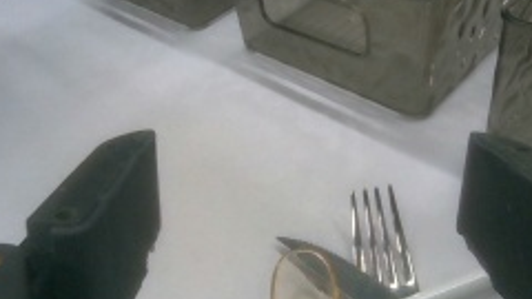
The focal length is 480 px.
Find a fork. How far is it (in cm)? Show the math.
Pixel: (382, 253)
Endpoints: (354, 249), (403, 237)
Apparent span = √((403 − 354)² + (249 − 237)²) = 50 px
Physical span ≈ 2.3 cm
Distance = focal length × physical span / apparent span = 480 × 2.3 / 50 = 22.1 cm
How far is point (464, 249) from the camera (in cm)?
20.6
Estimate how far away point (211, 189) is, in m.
0.256
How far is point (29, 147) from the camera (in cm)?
31.0
